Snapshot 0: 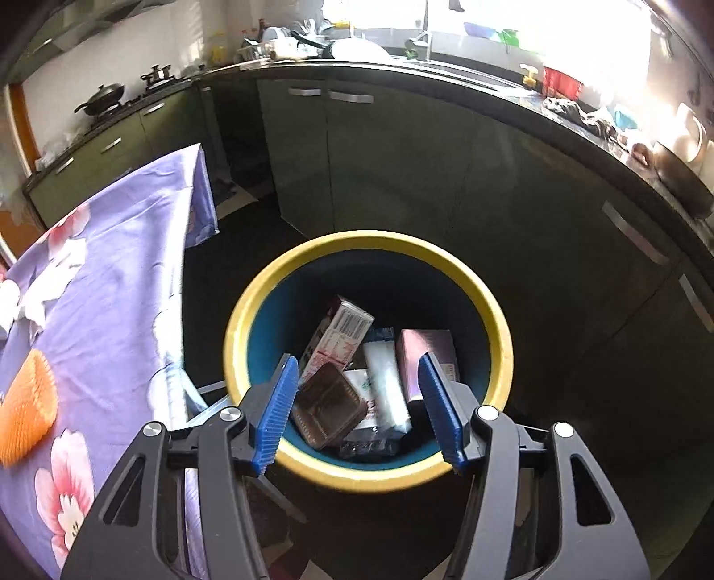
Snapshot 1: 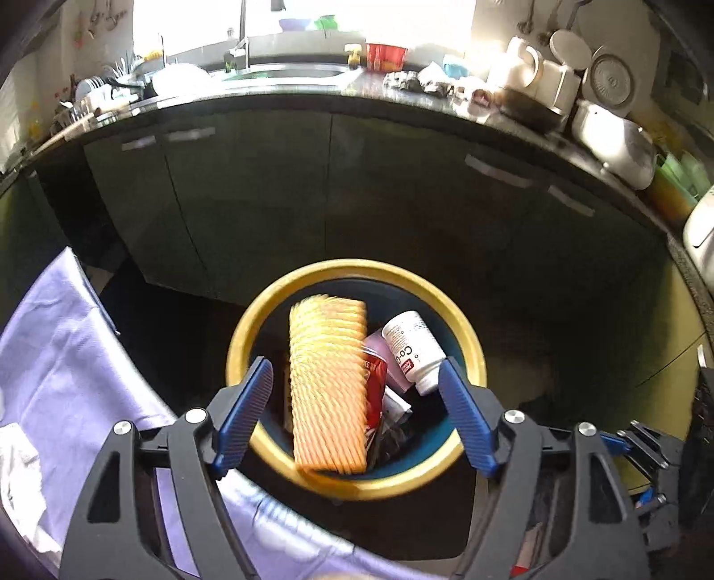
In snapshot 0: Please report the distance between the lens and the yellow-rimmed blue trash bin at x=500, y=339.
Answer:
about 20.1 centimeters
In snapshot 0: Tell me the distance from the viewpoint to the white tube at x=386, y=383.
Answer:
about 25.4 centimeters
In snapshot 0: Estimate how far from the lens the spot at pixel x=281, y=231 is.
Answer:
about 124.8 centimeters
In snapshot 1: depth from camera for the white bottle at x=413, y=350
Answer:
about 26.0 centimeters
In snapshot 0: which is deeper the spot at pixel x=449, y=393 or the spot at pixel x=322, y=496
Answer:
the spot at pixel x=322, y=496
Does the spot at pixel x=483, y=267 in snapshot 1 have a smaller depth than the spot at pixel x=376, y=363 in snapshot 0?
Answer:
no
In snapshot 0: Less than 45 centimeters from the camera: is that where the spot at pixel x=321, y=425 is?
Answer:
yes
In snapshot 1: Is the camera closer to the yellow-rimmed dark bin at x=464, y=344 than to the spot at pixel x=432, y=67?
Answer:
yes
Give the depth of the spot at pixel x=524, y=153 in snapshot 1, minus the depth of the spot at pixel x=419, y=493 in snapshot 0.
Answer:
-25.2 centimeters
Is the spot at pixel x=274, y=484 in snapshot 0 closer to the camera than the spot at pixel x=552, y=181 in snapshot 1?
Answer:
no
